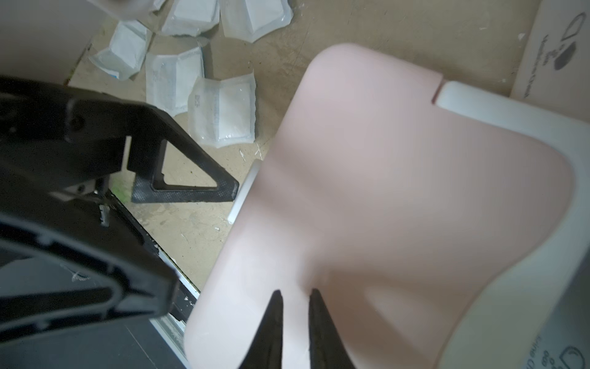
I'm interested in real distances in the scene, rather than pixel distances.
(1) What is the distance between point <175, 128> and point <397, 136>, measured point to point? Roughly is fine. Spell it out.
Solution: Fourteen centimetres
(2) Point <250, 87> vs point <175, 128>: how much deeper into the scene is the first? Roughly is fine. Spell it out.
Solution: Sixteen centimetres
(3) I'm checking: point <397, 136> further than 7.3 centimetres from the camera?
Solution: Yes
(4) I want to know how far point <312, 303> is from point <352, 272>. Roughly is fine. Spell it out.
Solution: Three centimetres
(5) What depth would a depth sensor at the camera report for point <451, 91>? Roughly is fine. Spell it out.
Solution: Ten centimetres
